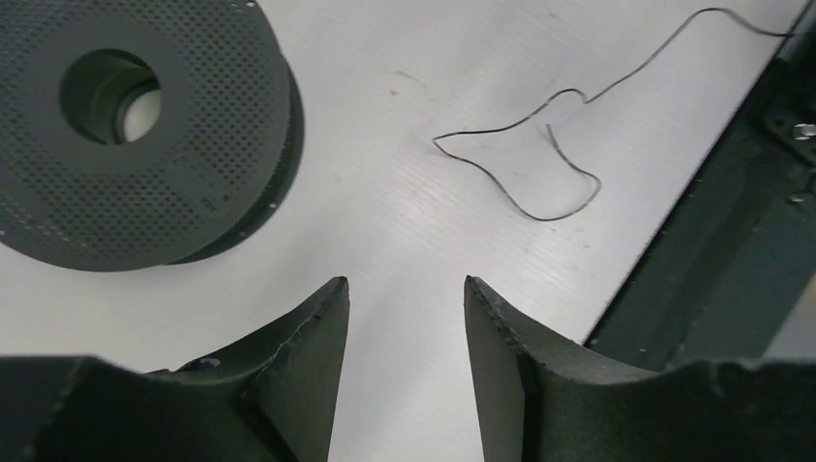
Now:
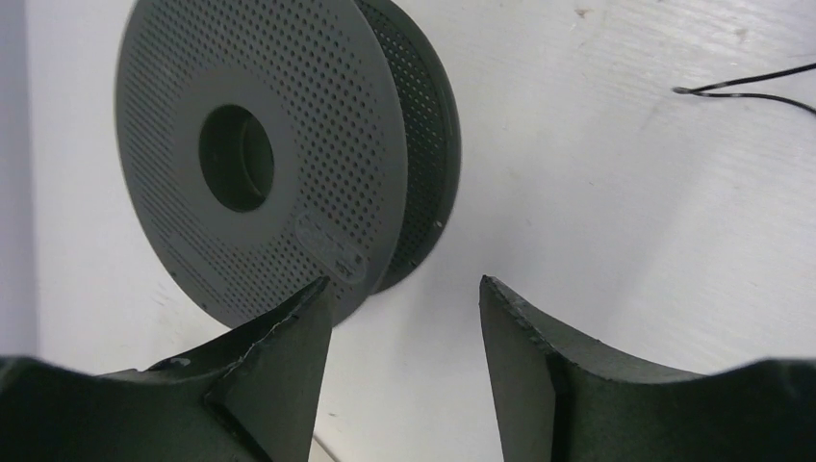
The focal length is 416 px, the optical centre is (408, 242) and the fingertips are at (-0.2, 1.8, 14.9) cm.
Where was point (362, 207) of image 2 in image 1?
[241, 158]
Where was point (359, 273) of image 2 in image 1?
[223, 209]
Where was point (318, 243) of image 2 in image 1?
[188, 181]
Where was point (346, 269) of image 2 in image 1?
[212, 205]
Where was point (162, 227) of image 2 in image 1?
out of view
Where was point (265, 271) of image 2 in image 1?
[114, 200]
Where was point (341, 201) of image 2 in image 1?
[223, 150]
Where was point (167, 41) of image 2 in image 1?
out of view
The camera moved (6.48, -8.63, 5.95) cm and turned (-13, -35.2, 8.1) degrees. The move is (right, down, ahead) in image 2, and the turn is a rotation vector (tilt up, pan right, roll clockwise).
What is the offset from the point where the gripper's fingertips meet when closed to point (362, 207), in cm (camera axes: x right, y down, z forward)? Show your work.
In image 1: (241, 158)
Lens distortion: small
Corrected for the turn = (241, 158) rotated by (13, 35.2, -8.1) degrees = (487, 66)
Shift in y = 66 - 207 = -141 px
Pixels from centre = 66 - 242 = -176 px
Depth = (focal length * move down - pixels from centre * move ahead) / shift = (416 * (-8.63) - (-176) * 5.95) / (-141) = (-3590.08 - (-1047.2)) / (-141) = -2542.88 / (-141) = 18.0 cm
Right of the camera = (x - centre x) * depth / focal length = (362 - 408) * 18.0 / 416 = -2.0 cm
Down from the camera = (y - centre y) * depth / focal length = (207 - 242) * 18.0 / 416 = -1.5 cm
From the fingertips = (right, down, depth) - fingertips = (-2.0, -1.5, 18.0) - (-0.2, 1.8, 14.9) = (-1.8, -3.3, 3.1) cm
Between the fingers? no
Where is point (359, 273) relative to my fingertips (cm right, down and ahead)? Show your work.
In image 1: (223, 209)
Lens distortion: small
Corrected for the turn = (223, 209) rotated by (13, 35.2, -8.1) degrees = (479, 122)
Shift in y = 122 - 273 = -151 px
Pixels from centre = 122 - 242 = -120 px
Depth = (focal length * move down - pixels from centre * move ahead) / shift = (416 * (-8.63) - (-120) * 5.95) / (-151) = (-3590.08 - (-714)) / (-151) = -2876.08 / (-151) = 19.0 cm
Right of the camera = (x - centre x) * depth / focal length = (359 - 408) * 19.0 / 416 = -2.2 cm
Down from the camera = (y - centre y) * depth / focal length = (273 - 242) * 19.0 / 416 = 1.4 cm
From the fingertips = (right, down, depth) - fingertips = (-2.2, 1.4, 19.0) - (-0.2, 1.8, 14.9) = (-2.0, -0.4, 4.1) cm
Between the fingers? no
